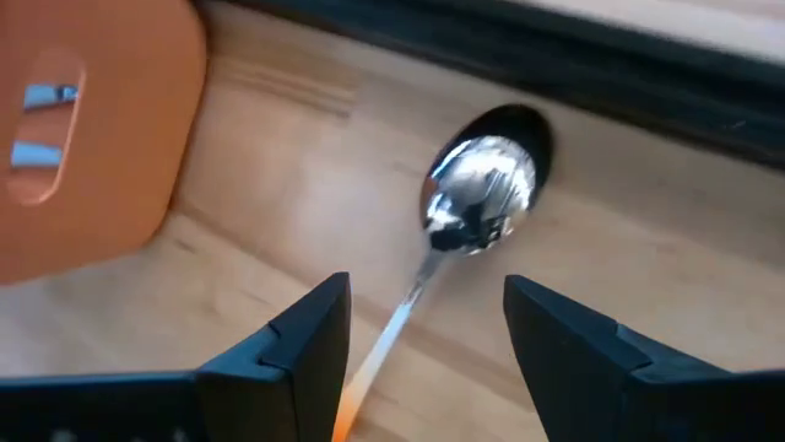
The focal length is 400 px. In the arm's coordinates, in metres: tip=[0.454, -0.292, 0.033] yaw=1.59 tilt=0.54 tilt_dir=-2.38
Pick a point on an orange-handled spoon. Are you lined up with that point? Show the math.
Orange-handled spoon: at (472, 203)
Going straight down, the gripper lands at: (463, 277)
Gap right in the picture: about 0.006 m
Gap up in the picture: about 0.024 m
Picture right, in the arm's axes = (cos(yaw), sin(yaw)) = (cos(1.59), sin(1.59)) = (-0.019, 1.000)
Picture up, in the arm's axes = (-sin(yaw), cos(yaw)) = (-1.000, -0.019)
Move = gap right * picture right + gap up * picture up = 0.006 * (-0.019, 1.000) + 0.024 * (-1.000, -0.019) = (-0.024, 0.006) m
Goal = tip + move = (0.454, -0.292) + (-0.024, 0.006) = (0.430, -0.286) m
Distance to move = sqrt((-0.024)^2 + 0.006^2) = 0.025 m
Lined up (within 0.02 m)? 0.025 >= 0.02, so no
